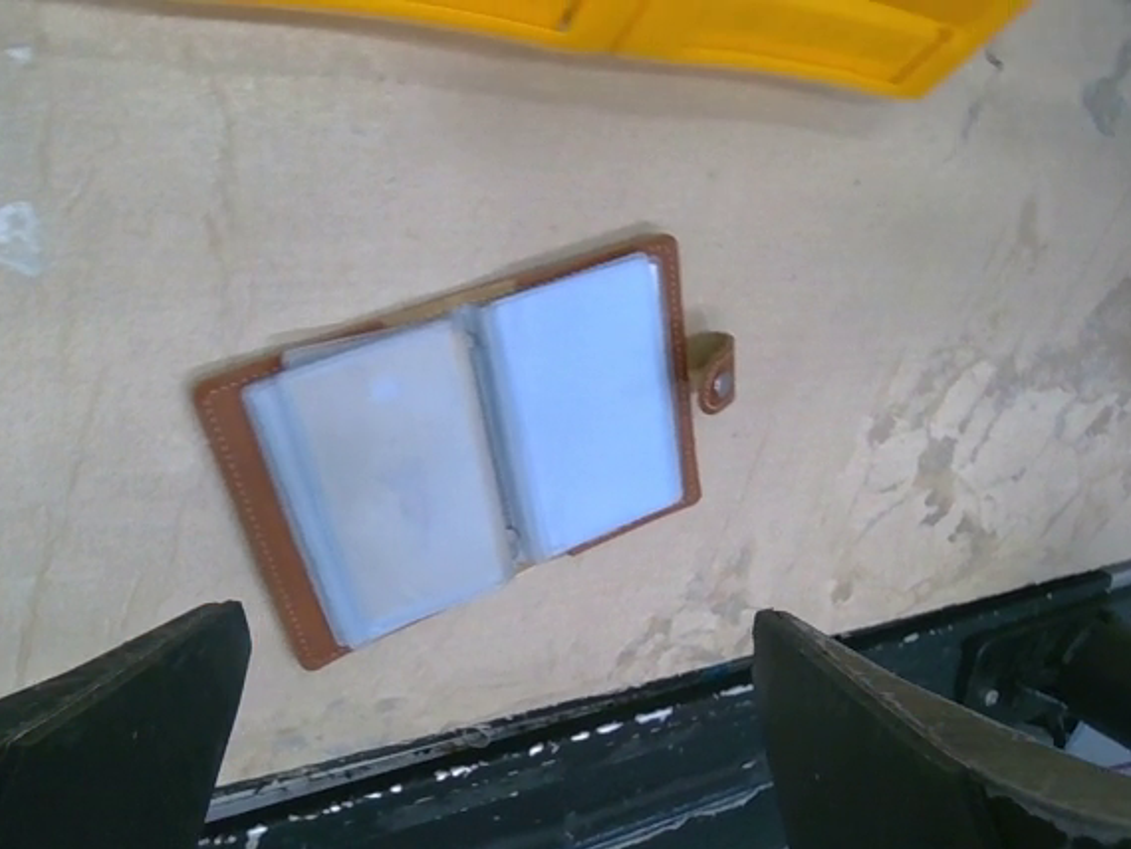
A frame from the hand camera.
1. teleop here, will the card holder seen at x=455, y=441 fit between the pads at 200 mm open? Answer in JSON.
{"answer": true}
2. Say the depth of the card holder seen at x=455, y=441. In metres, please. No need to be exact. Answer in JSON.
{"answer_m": 0.27}
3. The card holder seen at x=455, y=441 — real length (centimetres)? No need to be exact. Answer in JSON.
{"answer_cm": 17}
